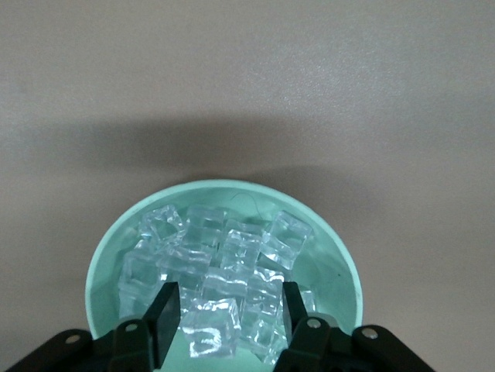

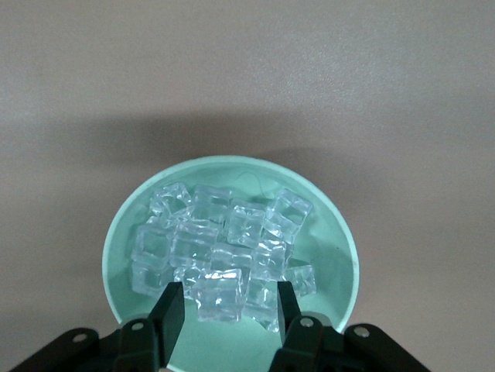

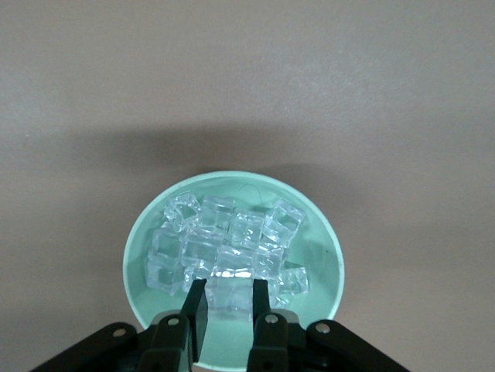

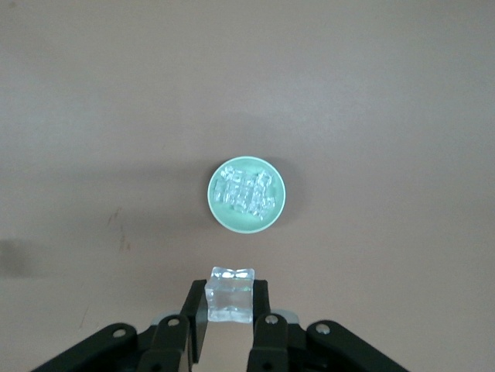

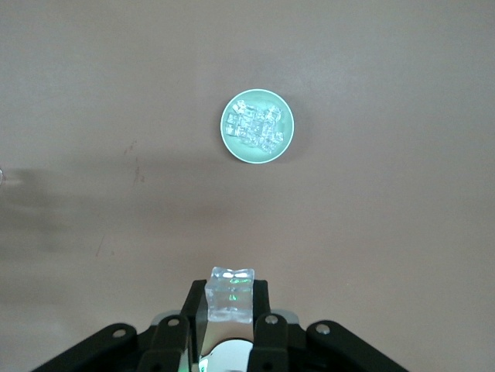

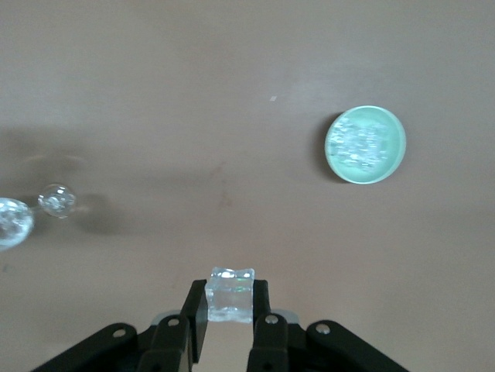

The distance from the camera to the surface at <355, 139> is 54.3 cm.
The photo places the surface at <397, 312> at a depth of 63.9 cm.
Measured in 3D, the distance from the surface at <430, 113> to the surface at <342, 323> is 46.5 cm.
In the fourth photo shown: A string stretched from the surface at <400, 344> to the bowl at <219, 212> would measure 47.3 cm.
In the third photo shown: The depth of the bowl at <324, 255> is 19.7 cm.
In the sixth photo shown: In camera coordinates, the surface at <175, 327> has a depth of 11.3 cm.
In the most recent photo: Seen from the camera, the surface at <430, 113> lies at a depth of 55.9 cm.
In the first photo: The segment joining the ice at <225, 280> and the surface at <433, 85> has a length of 16.1 cm.
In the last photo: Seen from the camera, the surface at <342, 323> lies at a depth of 64.5 cm.
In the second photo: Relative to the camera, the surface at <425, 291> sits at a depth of 21.7 cm.
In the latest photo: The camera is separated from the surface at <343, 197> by 58.9 cm.
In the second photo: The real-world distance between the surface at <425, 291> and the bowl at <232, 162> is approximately 17.9 cm.
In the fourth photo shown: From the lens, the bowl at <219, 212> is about 53.9 cm away.
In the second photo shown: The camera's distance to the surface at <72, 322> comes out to 23.1 cm.
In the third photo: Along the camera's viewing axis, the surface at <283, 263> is 21.2 cm out.
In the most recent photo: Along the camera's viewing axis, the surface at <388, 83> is 54.9 cm out.
